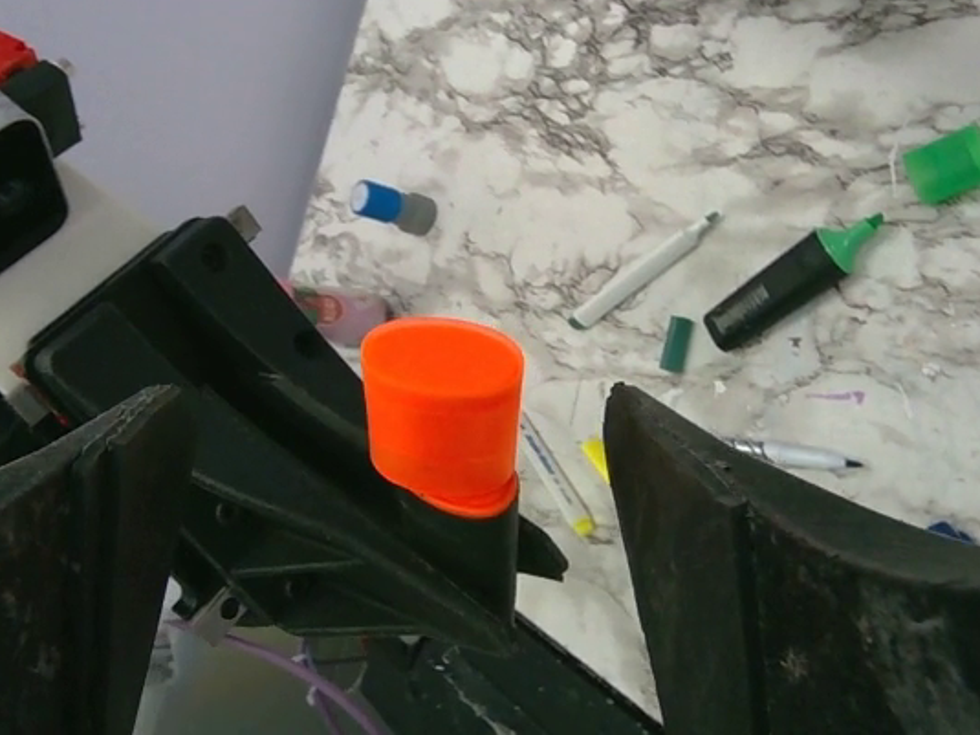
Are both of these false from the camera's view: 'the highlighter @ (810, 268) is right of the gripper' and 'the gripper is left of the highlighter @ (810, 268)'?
no
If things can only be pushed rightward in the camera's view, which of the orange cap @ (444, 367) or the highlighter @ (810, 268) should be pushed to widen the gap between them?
the highlighter
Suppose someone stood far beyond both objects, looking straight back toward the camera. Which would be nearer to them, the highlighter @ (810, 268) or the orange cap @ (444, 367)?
the highlighter
